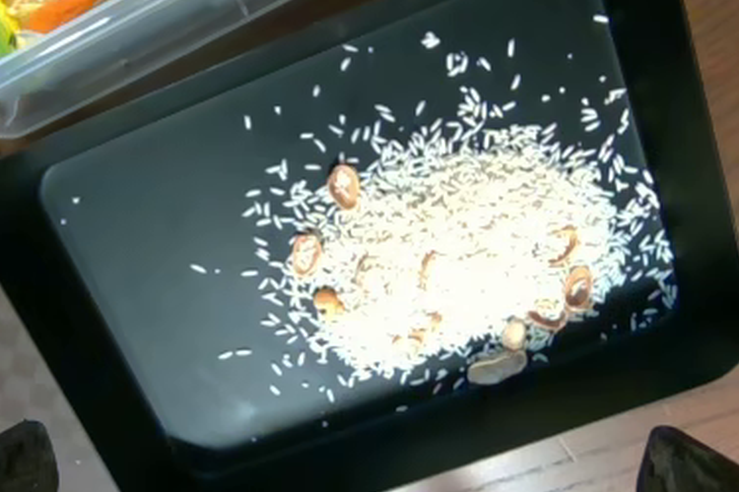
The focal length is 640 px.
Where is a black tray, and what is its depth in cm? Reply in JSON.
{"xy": [109, 307], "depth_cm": 29.1}
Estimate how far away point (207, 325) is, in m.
0.293
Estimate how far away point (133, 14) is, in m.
0.167
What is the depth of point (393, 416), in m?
0.304
